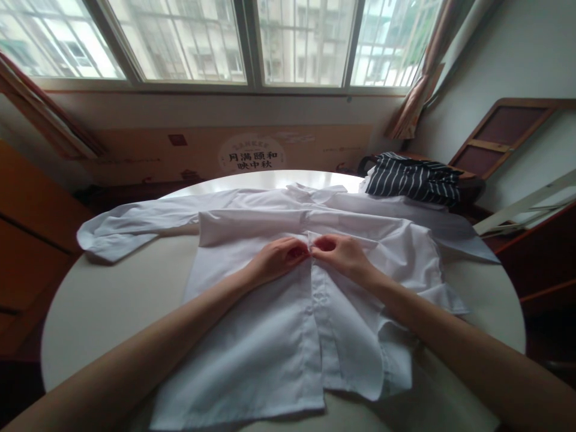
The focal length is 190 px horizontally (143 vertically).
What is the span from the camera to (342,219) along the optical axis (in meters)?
0.371

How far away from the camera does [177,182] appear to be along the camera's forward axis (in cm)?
160.7

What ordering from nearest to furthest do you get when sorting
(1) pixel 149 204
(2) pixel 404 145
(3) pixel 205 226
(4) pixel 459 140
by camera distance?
(3) pixel 205 226
(1) pixel 149 204
(4) pixel 459 140
(2) pixel 404 145

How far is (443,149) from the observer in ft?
4.659

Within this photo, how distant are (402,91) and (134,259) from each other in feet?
6.662

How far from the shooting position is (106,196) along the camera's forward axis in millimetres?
1562

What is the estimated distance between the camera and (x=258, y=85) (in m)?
1.278

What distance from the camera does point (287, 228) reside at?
1.289 ft

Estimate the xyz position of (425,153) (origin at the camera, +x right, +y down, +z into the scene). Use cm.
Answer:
(119.1, -71.3, 157.5)

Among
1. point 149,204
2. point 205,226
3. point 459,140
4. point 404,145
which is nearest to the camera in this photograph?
point 205,226

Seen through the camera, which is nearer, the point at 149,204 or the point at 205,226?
the point at 205,226

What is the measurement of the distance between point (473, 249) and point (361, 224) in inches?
8.83

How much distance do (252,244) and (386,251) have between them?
9.71 inches

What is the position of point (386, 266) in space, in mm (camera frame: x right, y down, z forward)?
(165, 111, 307)

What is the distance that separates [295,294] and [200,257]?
0.192m

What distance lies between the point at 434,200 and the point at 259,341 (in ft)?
1.417

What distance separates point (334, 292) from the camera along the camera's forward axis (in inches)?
9.62

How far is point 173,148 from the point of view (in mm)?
1406

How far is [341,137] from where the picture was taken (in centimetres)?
159.9

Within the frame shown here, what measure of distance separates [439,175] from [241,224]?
0.477m

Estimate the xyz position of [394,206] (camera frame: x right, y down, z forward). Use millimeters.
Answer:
(229, -26, 392)

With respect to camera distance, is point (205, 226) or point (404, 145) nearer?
point (205, 226)

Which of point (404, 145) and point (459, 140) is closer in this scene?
point (459, 140)
